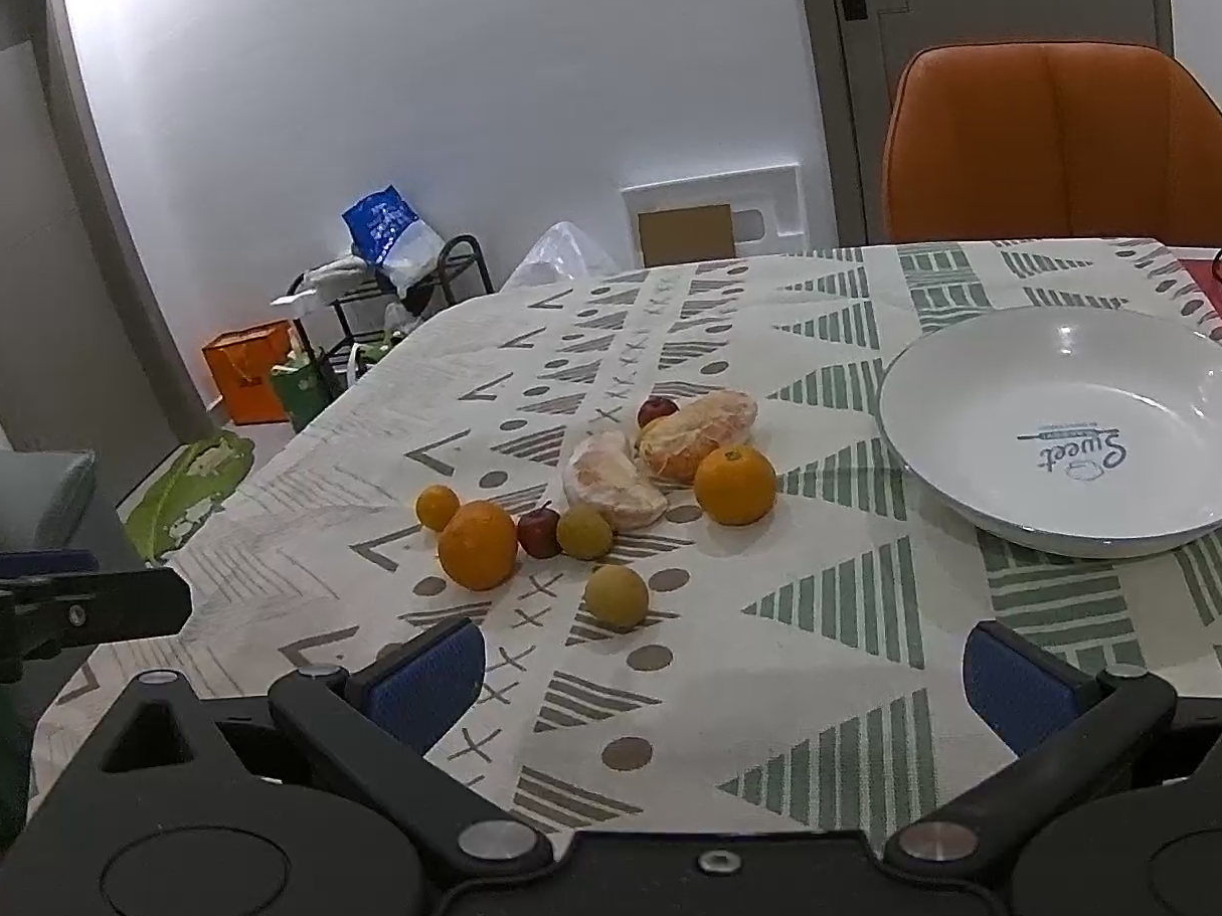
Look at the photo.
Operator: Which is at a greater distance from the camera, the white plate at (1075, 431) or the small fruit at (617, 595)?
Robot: the white plate
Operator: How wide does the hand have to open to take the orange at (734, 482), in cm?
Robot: ~3.9 cm
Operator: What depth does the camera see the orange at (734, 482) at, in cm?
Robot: ~35.0 cm
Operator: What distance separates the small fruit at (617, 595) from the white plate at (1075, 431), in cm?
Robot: ~24.5 cm
